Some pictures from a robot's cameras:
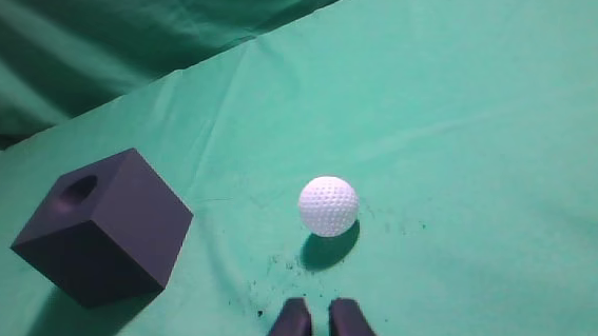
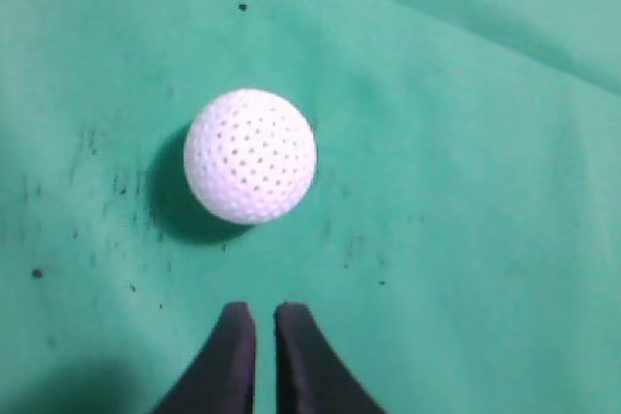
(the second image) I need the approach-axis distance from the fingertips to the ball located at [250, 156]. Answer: 61 millimeters
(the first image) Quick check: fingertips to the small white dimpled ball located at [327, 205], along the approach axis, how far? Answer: 170 millimeters
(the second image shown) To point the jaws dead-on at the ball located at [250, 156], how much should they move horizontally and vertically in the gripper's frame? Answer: Left 1 millimeter and up 4 millimeters
